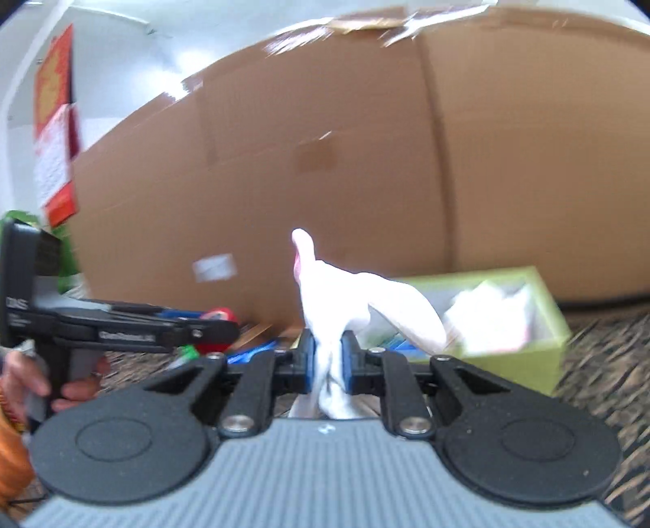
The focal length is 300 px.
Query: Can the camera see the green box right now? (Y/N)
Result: Y.
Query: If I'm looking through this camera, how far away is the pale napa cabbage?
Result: I can't see the pale napa cabbage here.
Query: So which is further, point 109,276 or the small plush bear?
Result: I don't see the small plush bear anywhere in the frame.
